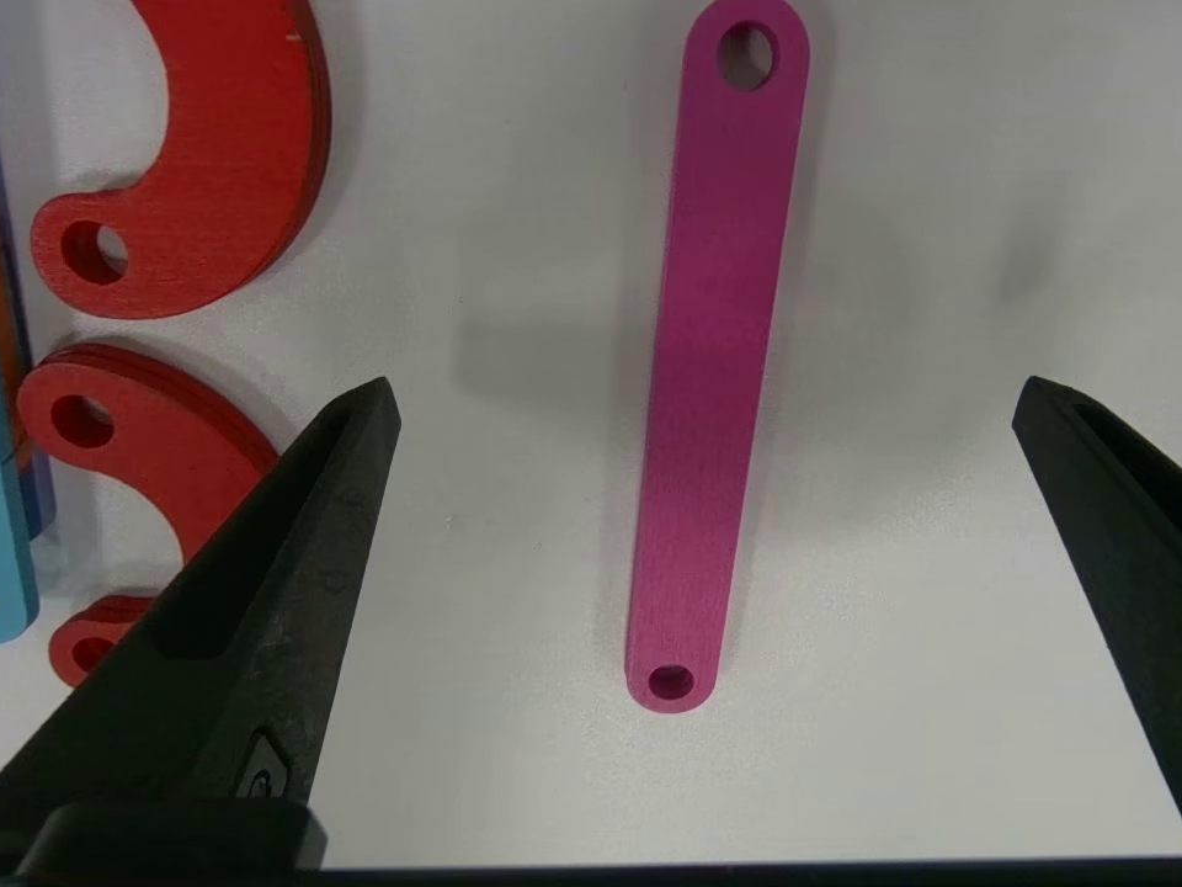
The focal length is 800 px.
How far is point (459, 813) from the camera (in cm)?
17.9
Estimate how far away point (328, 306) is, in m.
0.13
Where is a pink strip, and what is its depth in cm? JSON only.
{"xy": [739, 125], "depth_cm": 11.5}
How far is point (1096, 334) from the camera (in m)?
0.14
